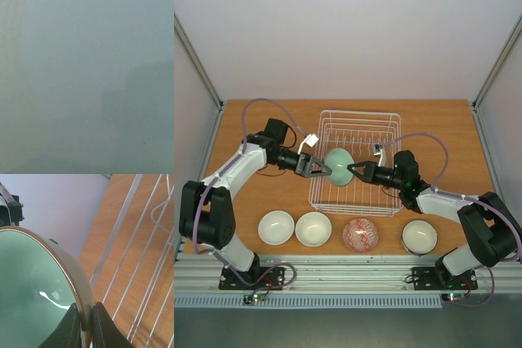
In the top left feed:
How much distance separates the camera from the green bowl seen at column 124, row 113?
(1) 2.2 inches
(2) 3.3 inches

1

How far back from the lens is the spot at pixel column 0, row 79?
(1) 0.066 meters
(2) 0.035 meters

1

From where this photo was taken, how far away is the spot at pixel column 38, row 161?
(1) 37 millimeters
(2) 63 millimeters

2

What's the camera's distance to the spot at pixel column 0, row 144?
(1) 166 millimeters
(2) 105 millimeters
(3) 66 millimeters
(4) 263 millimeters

3

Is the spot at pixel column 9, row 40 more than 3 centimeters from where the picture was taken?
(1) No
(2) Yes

2

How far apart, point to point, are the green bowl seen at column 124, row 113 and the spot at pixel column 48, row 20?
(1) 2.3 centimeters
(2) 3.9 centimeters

1

